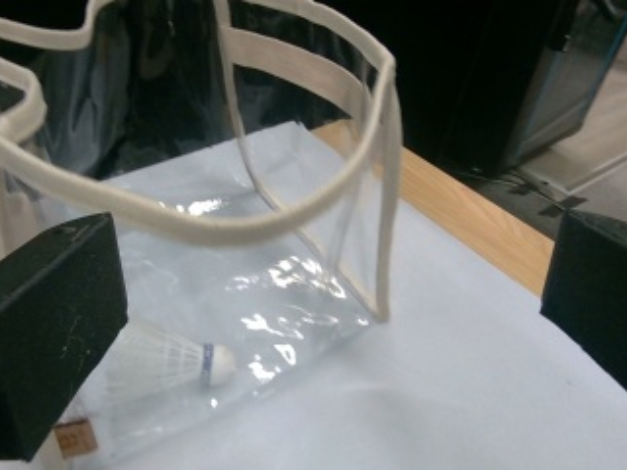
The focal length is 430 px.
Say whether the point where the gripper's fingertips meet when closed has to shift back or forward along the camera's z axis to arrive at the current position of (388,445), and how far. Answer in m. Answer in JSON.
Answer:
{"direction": "forward", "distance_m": 0.157}

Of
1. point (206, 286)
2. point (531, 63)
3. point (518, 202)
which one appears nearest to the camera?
point (206, 286)

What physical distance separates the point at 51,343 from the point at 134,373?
10.34 inches

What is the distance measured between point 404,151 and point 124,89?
34.5cm

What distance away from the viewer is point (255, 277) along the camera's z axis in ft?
1.21

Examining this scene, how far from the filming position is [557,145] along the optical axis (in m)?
1.91

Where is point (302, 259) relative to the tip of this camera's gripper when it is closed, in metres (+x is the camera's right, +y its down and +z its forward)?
(-0.016, 0.014, 0.272)

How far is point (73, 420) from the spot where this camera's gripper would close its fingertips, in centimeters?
19.2

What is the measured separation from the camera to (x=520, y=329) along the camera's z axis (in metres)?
0.34

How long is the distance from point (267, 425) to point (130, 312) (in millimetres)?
147

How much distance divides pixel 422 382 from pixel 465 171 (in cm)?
150.0

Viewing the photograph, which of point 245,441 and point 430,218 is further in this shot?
point 430,218

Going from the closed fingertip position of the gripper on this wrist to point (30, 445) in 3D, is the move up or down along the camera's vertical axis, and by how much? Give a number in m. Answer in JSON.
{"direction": "down", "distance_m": 0.022}

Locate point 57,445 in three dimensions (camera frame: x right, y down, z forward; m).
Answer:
(-0.136, 0.112, 0.221)

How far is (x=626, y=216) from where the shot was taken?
1574 millimetres

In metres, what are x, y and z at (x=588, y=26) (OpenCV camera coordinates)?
(0.908, -0.689, 1.418)

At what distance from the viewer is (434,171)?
0.53 meters

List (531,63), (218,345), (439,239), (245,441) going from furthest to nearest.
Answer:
(531,63) → (439,239) → (218,345) → (245,441)

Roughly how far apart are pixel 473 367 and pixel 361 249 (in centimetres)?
13.7

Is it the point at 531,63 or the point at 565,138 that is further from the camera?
the point at 565,138

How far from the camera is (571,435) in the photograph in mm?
278

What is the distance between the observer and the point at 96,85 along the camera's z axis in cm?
32.1

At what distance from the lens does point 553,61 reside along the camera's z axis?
1383 mm

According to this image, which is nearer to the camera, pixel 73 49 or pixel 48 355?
pixel 48 355

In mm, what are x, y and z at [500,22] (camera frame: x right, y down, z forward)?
(556, -633, 1274)

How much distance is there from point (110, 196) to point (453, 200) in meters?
0.43

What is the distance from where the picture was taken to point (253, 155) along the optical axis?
20.08 inches
